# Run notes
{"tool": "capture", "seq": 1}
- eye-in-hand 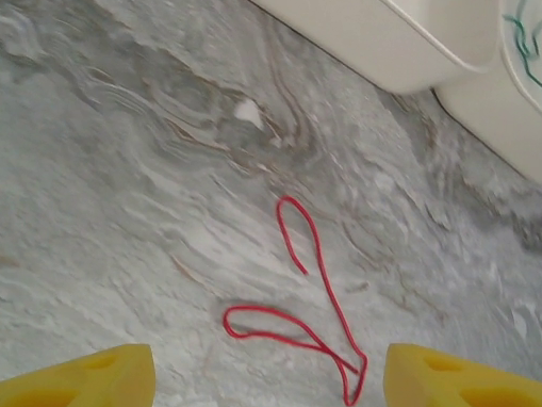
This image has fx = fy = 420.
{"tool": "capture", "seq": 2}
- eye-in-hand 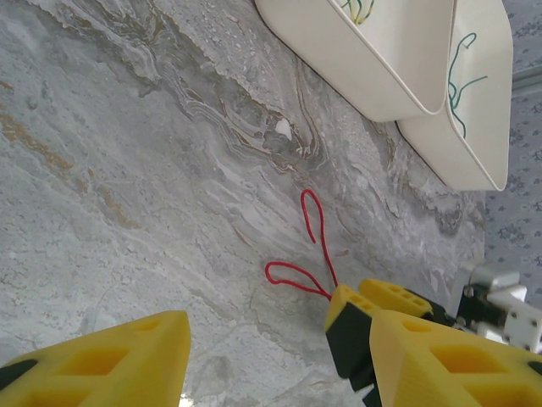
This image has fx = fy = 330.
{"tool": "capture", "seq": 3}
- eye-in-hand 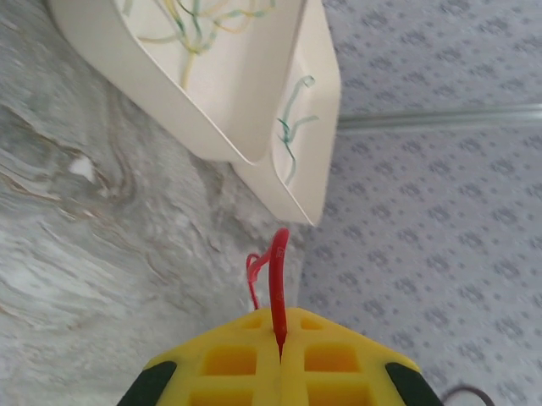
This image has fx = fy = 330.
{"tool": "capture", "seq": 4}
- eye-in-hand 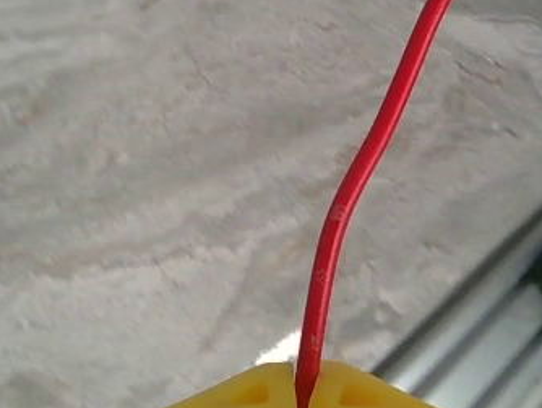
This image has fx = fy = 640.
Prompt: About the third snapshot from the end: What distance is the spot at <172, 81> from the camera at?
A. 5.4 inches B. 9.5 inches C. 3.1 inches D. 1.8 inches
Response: B

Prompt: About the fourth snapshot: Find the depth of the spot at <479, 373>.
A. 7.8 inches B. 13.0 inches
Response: B

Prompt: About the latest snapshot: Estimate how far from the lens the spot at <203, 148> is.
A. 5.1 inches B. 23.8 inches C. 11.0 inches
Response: C

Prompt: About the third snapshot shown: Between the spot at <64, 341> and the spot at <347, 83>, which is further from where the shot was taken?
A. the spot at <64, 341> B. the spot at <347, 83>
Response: B

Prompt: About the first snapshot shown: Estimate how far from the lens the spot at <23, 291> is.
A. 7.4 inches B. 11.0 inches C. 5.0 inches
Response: A

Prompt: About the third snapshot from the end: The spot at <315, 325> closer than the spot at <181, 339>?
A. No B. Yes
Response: A

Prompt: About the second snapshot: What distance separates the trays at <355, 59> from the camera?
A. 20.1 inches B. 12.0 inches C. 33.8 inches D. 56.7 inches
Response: B

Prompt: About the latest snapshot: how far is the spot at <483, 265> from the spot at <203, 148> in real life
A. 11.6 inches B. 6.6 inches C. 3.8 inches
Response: B

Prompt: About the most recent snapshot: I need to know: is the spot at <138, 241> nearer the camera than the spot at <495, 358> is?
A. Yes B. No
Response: A

